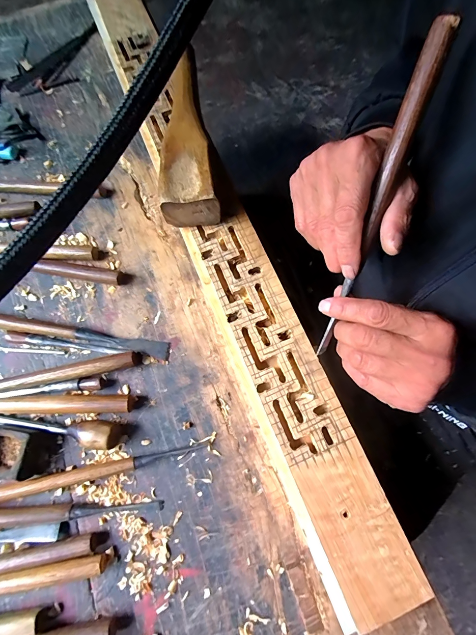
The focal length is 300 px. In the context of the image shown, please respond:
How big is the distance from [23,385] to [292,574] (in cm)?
33.5

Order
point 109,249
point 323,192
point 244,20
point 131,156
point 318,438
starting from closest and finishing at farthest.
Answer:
point 323,192
point 318,438
point 109,249
point 131,156
point 244,20

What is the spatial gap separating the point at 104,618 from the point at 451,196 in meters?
0.476

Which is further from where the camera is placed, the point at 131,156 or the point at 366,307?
the point at 131,156

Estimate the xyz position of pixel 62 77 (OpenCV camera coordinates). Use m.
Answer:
(-0.279, -0.383, 0.476)

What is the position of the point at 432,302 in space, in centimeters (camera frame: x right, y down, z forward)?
(18.0, -1.4, 27.1)

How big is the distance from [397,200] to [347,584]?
1.051ft

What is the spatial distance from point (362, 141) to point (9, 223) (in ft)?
1.398

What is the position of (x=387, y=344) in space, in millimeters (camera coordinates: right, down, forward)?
(118, 22, 233)

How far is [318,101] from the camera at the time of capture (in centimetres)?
109.1

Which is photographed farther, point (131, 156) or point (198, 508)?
point (131, 156)

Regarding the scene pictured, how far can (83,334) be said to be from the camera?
13.46 inches

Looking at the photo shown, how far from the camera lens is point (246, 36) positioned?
4.088ft

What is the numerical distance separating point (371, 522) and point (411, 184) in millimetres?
291

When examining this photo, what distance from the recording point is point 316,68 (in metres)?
1.158

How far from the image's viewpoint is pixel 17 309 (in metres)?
0.366

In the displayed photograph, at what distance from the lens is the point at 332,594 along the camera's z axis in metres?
0.255

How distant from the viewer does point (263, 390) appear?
30.0 centimetres

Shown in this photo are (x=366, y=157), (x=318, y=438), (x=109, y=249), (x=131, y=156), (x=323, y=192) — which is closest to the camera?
(x=366, y=157)

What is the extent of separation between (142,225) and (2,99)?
335mm

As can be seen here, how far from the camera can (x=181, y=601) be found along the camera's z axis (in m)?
0.279

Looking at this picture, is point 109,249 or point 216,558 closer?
point 216,558

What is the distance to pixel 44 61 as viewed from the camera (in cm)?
48.2
